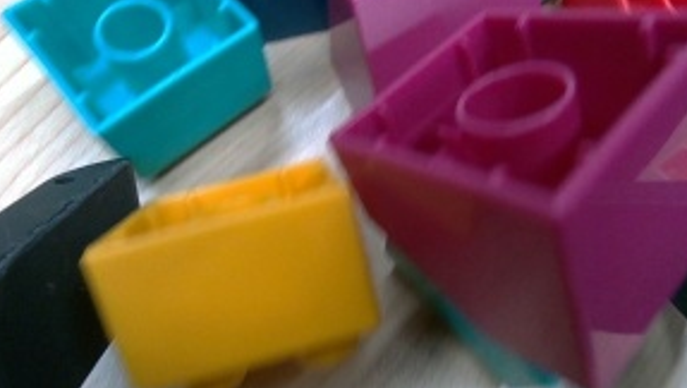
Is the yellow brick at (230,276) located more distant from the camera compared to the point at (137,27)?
no

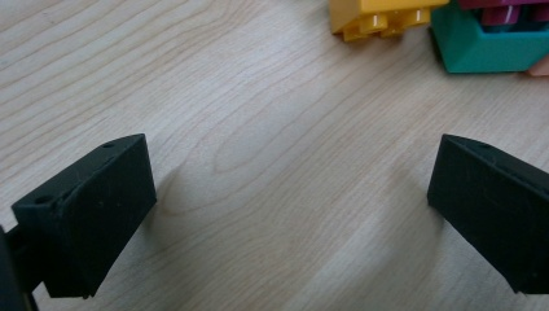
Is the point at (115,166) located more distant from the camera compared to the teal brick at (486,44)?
no

